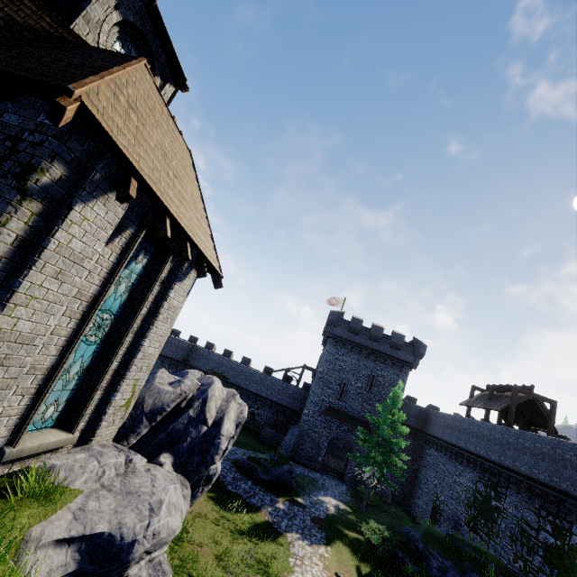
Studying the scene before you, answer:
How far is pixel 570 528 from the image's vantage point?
1476cm

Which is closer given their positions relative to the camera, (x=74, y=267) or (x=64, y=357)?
(x=74, y=267)

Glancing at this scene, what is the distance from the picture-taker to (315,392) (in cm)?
3331

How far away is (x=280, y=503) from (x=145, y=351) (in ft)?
54.5

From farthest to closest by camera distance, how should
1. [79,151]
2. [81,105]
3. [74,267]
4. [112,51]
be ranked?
[112,51] > [74,267] > [79,151] > [81,105]

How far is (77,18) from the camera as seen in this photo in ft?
23.7

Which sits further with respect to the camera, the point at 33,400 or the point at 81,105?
the point at 33,400

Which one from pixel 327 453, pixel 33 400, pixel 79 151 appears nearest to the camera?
pixel 79 151

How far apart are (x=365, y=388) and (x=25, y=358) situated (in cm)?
3297

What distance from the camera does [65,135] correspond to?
4.39 m

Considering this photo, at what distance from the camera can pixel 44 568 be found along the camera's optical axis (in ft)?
15.0

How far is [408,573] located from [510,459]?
10.1 meters

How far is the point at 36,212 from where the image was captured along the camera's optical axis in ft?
14.2

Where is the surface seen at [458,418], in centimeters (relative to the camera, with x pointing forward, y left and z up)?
(2722, -1603, -1229)

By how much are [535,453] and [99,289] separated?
966 inches

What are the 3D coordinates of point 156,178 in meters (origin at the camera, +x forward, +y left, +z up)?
(6.07, 2.78, 2.31)

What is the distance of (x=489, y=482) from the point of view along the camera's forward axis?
838 inches

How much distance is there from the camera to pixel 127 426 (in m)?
8.58

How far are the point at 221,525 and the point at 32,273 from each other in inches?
584

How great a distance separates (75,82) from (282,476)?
78.9 ft

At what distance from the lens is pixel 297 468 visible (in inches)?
1091

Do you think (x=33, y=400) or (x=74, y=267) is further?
(x=33, y=400)

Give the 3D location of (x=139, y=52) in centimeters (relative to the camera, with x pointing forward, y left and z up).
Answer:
(942, 487, 770)
